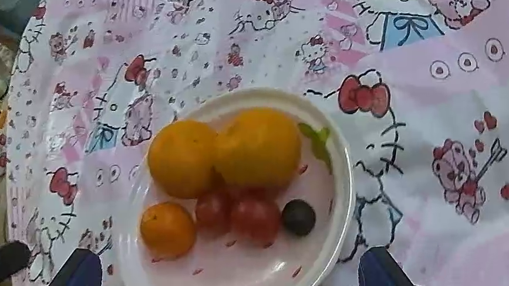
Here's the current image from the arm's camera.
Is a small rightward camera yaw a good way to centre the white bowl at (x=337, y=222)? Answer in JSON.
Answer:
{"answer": "yes"}
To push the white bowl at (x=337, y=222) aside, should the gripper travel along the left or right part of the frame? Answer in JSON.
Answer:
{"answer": "right"}
